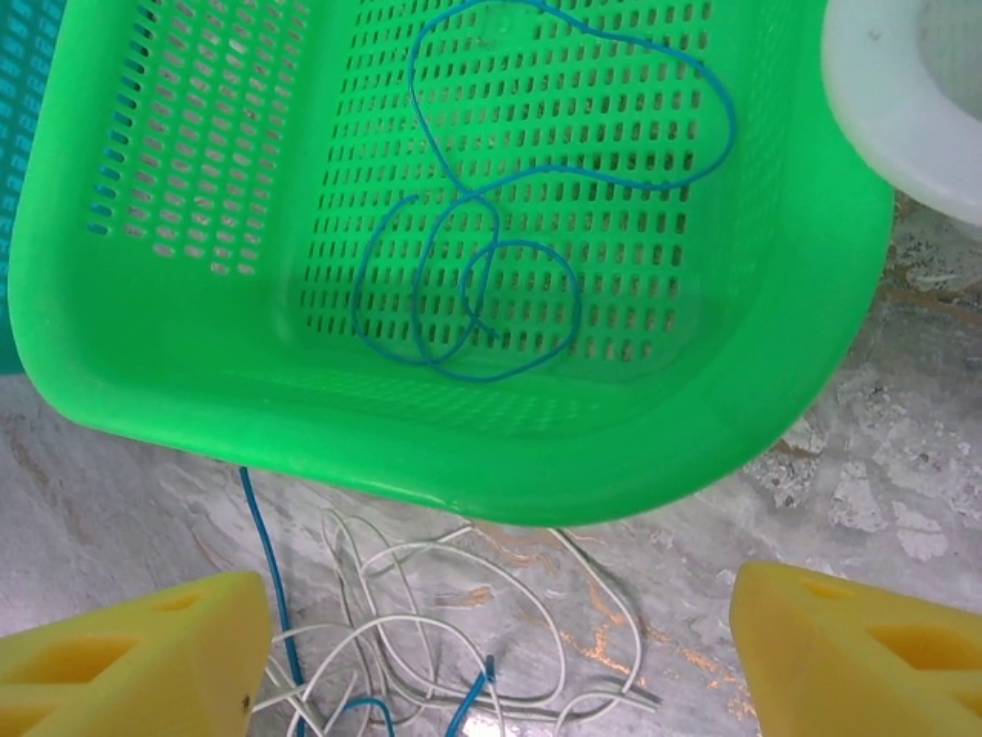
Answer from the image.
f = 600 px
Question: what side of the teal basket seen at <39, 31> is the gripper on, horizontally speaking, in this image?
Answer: Right

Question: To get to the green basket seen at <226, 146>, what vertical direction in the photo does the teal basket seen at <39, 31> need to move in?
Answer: Down

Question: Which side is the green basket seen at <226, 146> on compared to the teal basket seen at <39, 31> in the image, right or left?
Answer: Right

